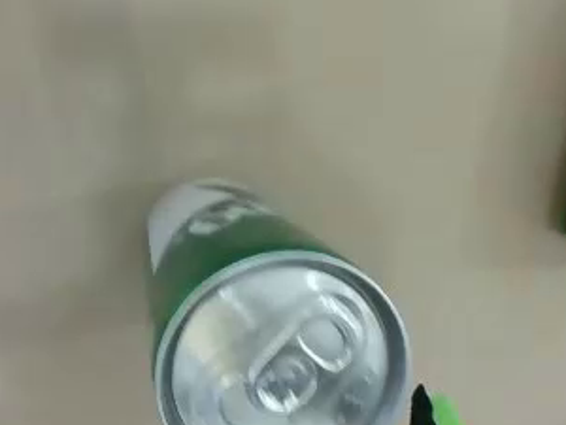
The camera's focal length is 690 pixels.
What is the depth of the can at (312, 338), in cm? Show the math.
True span ≈ 5.0 cm
Endpoints: (155, 338), (406, 338)
Span in the image = 406 - 155 = 251 px
Depth = focal length × true span / span in the image = 690 × 5.0 / 251 = 13.7 cm
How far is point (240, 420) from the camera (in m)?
0.129
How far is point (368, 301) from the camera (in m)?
0.130
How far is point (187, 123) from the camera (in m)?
0.250
